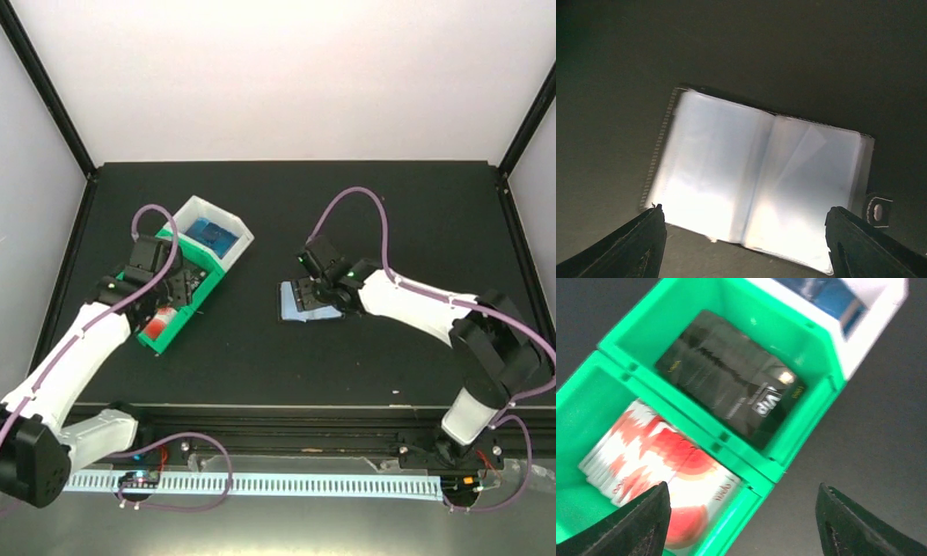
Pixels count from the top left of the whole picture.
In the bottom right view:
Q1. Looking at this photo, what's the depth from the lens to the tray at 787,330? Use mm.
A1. 195

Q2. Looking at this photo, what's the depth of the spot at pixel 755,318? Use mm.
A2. 212

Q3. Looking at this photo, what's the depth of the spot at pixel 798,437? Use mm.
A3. 205

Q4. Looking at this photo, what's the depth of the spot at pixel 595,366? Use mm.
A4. 178

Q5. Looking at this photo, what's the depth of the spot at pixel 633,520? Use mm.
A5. 65

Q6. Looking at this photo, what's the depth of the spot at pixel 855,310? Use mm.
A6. 259

